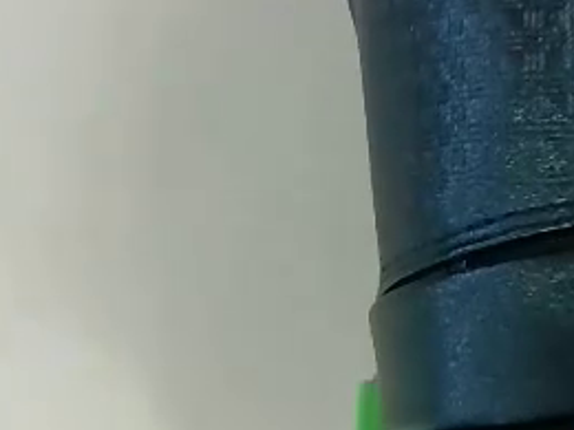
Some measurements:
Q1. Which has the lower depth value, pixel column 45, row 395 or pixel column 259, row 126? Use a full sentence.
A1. Between pixel column 45, row 395 and pixel column 259, row 126, the lens is nearest to pixel column 259, row 126.

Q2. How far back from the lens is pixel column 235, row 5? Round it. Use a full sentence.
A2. The distance between the lens and pixel column 235, row 5 is 10 inches.

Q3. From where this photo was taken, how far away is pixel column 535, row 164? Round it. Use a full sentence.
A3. The distance between the camera and pixel column 535, row 164 comes out to 4 inches.

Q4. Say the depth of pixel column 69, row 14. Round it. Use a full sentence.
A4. Pixel column 69, row 14 lies at roughly 11 inches from the camera.

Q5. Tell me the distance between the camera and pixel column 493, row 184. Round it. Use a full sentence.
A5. The image puts pixel column 493, row 184 at a depth of 4 inches.

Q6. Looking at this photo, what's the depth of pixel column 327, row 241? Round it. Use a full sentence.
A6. By my estimate, pixel column 327, row 241 is 10 inches from the camera.

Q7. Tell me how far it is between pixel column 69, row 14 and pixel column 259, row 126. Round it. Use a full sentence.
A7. Pixel column 69, row 14 and pixel column 259, row 126 are 3 inches apart.

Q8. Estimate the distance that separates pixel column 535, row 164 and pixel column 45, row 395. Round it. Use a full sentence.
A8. Measured in 3D, the distance from pixel column 535, row 164 to pixel column 45, row 395 is 12 inches.

